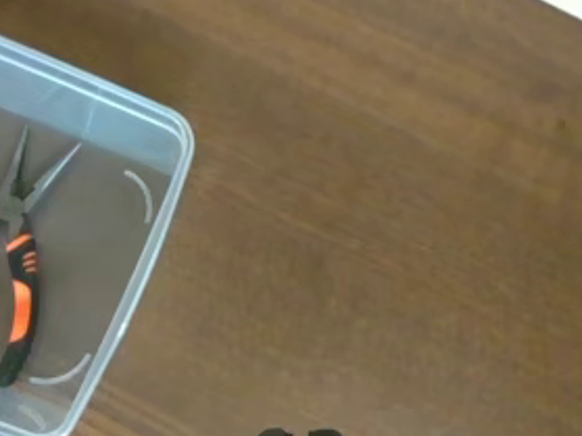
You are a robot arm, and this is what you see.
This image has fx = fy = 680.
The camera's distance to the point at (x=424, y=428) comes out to 445 millimetres.
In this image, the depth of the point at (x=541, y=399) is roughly 460 millimetres.
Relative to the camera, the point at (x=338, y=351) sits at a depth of 448 millimetres.
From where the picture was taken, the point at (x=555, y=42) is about 519 millimetres away.
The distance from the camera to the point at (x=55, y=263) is 436 millimetres.
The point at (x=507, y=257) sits 477 millimetres from the camera.
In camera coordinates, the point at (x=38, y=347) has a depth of 424 millimetres.
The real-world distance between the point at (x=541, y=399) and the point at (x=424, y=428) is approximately 85 millimetres.
